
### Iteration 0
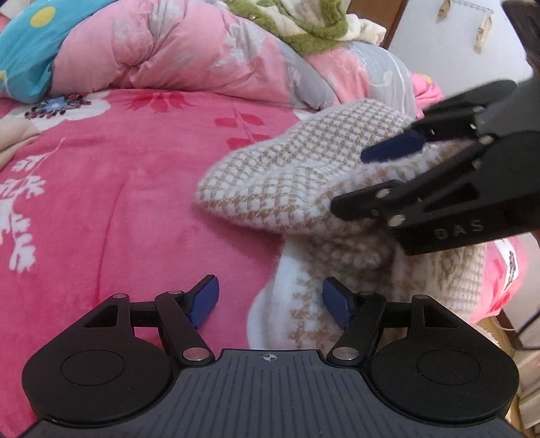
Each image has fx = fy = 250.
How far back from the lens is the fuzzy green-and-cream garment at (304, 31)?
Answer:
It's roughly 17.3 in from the lens.
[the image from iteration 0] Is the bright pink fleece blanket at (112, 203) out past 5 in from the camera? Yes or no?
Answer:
Yes.
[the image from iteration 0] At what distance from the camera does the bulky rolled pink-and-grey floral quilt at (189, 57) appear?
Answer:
Estimated at 15.1 in.

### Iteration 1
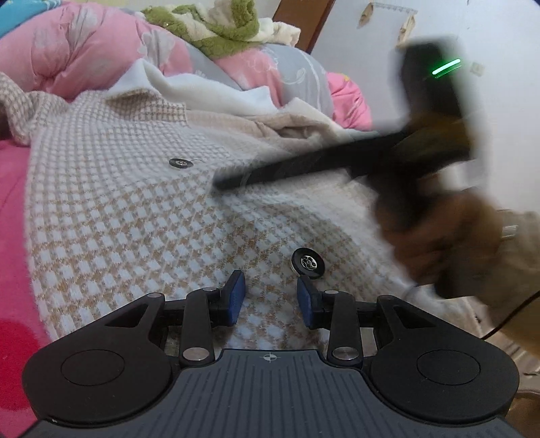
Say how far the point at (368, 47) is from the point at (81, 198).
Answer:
Just about 79.5 in.
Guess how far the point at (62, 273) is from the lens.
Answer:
Approximately 3.6 in.
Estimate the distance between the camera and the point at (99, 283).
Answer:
It's 4.1 in away.

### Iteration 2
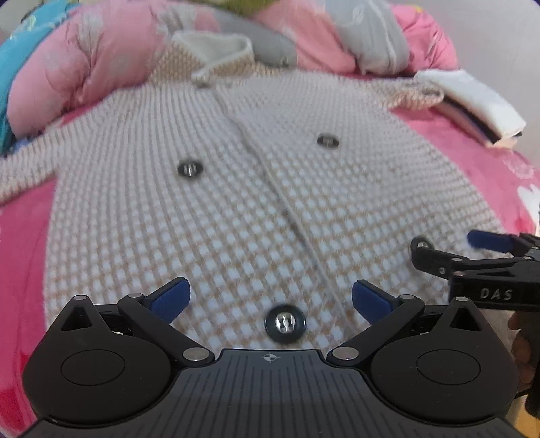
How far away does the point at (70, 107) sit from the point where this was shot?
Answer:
The camera is 13.5 in from the point at (70, 107).

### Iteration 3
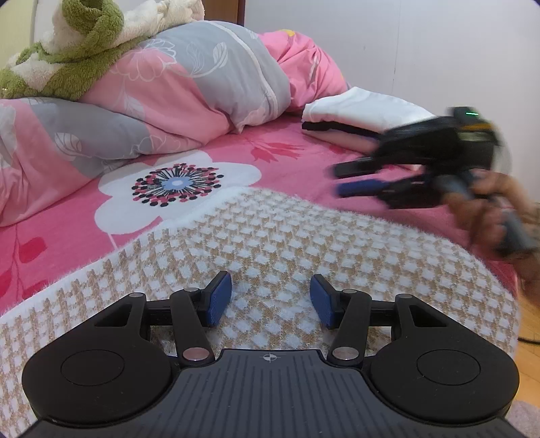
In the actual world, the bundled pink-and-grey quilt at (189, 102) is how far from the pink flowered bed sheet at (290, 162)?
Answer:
I'd say 7.9 in.
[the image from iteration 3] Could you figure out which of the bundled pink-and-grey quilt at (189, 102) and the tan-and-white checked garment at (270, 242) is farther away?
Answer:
The bundled pink-and-grey quilt is deeper.
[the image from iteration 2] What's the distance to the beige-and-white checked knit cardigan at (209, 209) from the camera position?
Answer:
It's roughly 8.5 in from the lens.
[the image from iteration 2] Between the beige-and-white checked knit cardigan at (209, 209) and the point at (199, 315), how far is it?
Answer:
The distance is about 3.8 in.
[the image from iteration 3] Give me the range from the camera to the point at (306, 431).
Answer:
Depth: 1.4 in.
